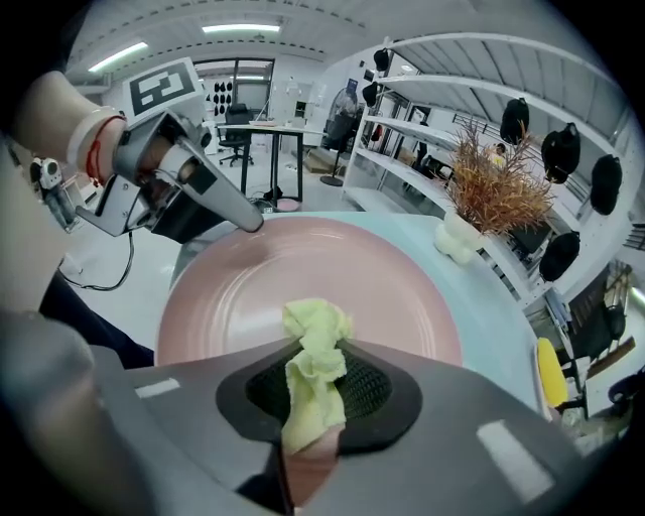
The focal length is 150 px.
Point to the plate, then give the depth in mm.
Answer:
(301, 266), 163 mm

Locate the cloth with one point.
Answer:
(313, 348)

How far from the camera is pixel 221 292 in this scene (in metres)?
0.12

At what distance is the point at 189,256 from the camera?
0.455ft

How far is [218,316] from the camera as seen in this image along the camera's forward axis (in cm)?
10.6

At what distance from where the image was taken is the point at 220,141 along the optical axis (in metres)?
1.92

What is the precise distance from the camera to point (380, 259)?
17.8cm

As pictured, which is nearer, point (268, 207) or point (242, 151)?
point (268, 207)

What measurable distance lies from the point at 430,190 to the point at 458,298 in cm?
96.6

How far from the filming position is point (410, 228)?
0.30m

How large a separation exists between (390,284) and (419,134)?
1.57 metres

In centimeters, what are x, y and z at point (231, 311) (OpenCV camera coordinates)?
(-7.5, 4.3, 11.4)

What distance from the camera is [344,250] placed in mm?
183

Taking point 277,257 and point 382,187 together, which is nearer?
point 277,257

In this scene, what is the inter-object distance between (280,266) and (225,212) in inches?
2.94

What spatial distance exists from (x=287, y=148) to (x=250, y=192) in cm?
267.2

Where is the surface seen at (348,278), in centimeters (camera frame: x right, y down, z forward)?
(3.0, 2.0, 16.6)

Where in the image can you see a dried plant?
(491, 191)

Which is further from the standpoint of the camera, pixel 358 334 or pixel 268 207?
pixel 268 207

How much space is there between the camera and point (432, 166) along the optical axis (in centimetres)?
173.5
